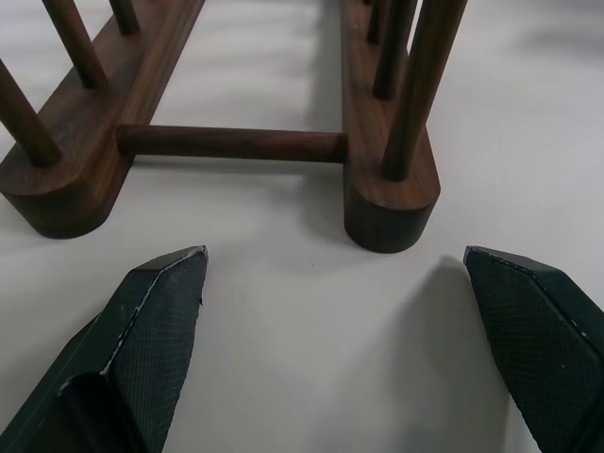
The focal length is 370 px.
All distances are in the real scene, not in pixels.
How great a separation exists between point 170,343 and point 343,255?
0.051 meters

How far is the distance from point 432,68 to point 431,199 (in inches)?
1.32

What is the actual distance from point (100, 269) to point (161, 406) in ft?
0.149

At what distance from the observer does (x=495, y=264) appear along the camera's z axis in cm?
8.6

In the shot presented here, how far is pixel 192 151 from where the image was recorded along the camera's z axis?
0.118m

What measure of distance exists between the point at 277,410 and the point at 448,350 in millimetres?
43

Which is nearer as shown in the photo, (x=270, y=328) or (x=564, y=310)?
(x=564, y=310)

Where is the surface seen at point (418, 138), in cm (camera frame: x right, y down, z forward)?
(2.8, -2.1, 9.1)

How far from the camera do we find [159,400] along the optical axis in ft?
0.231

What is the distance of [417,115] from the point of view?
8.4cm

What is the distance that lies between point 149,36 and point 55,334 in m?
0.119

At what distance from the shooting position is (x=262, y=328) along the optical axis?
0.091 m

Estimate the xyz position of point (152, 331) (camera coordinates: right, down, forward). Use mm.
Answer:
(-28, 20, 69)

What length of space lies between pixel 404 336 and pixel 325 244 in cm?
3.3

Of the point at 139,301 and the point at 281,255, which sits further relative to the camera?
the point at 281,255

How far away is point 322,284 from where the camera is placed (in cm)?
10.0

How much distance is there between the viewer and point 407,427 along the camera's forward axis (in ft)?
0.258

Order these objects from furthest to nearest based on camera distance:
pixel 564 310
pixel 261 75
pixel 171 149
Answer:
pixel 261 75 > pixel 171 149 > pixel 564 310

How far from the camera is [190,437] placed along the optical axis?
7.6 cm

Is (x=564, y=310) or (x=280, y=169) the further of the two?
(x=280, y=169)

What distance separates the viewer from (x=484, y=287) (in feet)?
0.299

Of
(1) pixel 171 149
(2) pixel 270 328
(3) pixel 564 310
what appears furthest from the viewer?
(1) pixel 171 149

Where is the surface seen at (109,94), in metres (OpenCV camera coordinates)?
(-0.064, -0.044, 0.123)
